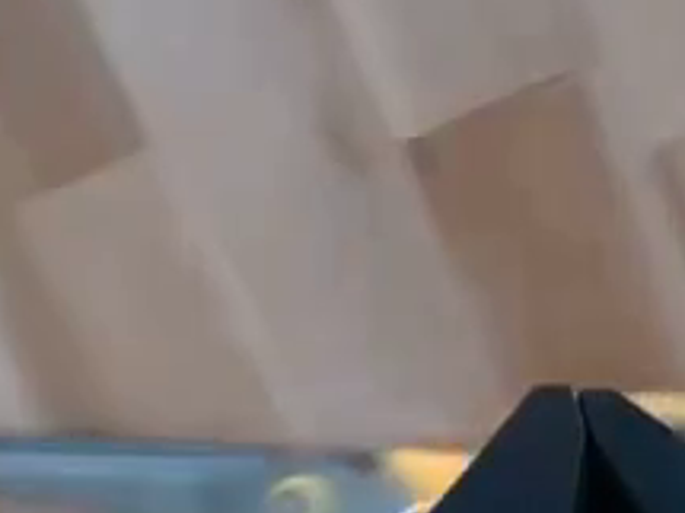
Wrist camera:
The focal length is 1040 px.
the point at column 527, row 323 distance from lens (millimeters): 201
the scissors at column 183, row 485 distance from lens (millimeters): 208
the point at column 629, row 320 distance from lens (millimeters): 199
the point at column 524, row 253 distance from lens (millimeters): 200
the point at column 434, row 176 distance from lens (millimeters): 200
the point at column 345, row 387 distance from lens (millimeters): 205
